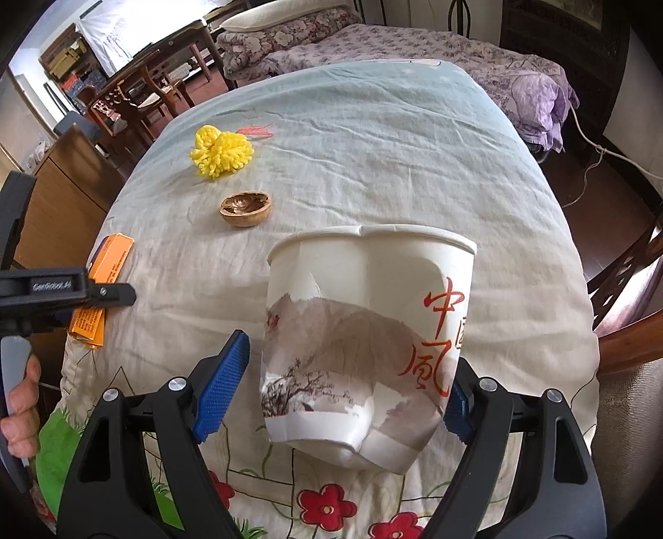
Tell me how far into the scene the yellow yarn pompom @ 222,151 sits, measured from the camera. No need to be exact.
18cm
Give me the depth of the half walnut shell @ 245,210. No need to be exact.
16cm
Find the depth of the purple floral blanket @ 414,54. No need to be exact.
69cm
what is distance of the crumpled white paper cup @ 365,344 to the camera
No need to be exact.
8cm
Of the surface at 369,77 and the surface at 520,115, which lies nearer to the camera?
the surface at 369,77
